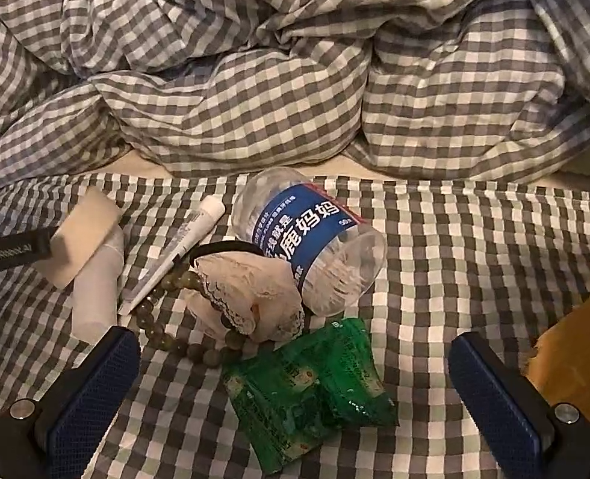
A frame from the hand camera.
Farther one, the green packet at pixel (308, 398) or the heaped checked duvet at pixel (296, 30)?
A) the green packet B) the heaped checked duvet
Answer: B
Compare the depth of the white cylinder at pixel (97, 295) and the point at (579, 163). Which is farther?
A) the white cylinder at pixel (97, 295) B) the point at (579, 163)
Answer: B
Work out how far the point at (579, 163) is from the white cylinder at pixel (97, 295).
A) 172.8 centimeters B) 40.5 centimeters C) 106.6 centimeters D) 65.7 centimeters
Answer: B
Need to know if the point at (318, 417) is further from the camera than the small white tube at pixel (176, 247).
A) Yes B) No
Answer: B
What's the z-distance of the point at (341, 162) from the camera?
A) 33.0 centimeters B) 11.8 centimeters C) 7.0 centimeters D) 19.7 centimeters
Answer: A
